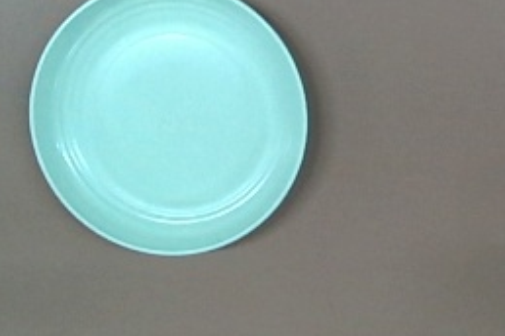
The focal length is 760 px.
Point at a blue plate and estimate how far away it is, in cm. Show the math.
Position in the image: (167, 94)
Edges: (30, 117), (306, 117)
Apparent span = 306 − 30 = 276 px
Physical span ≈ 19.8 cm
Depth = focal length × physical span / apparent span = 760 × 19.8 / 276 = 54.5 cm
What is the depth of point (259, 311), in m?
0.572
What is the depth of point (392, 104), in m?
0.551
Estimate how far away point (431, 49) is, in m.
0.546
